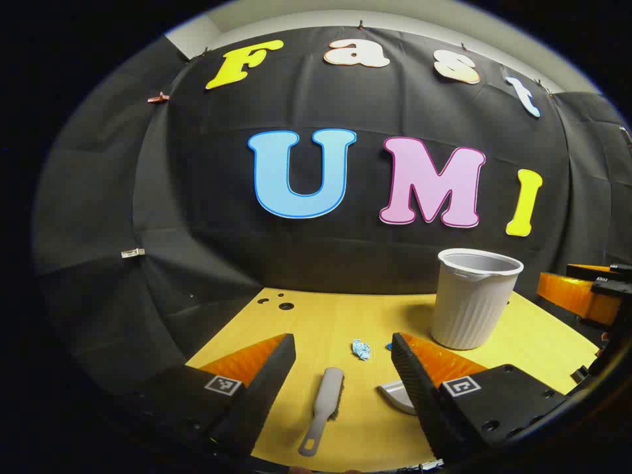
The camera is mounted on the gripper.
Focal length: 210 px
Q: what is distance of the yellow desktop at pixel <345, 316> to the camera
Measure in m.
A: About 0.61 meters
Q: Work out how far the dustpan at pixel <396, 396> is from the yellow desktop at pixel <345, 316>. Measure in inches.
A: About 14 inches
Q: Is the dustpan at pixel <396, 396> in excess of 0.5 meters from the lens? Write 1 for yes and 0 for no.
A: 0
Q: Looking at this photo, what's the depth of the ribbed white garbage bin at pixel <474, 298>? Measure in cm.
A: About 32 centimeters
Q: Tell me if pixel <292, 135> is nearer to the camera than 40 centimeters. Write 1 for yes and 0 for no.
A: 0
